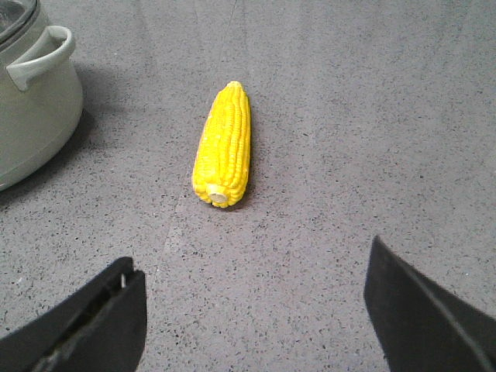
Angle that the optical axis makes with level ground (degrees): 49
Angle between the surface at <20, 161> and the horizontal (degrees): 87
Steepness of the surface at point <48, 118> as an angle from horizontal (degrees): 88
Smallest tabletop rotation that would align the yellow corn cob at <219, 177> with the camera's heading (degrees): 8
